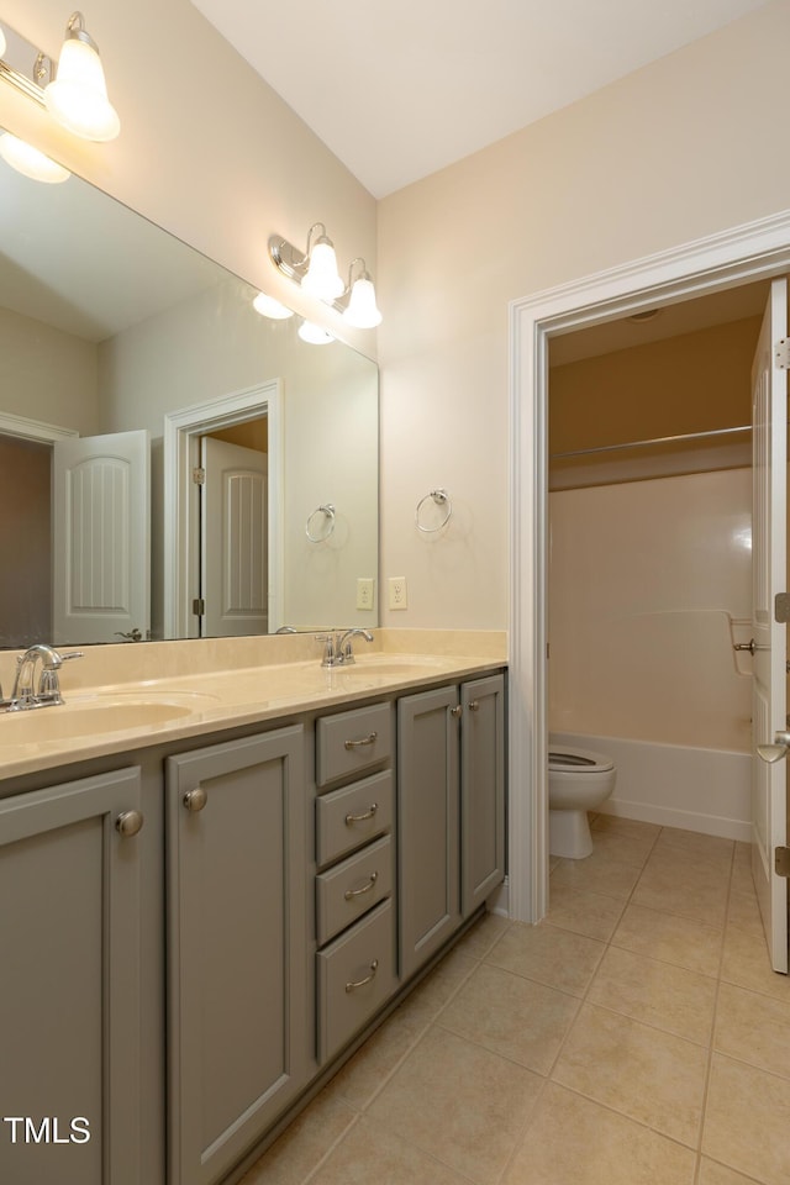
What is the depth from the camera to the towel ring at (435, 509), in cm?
202.1
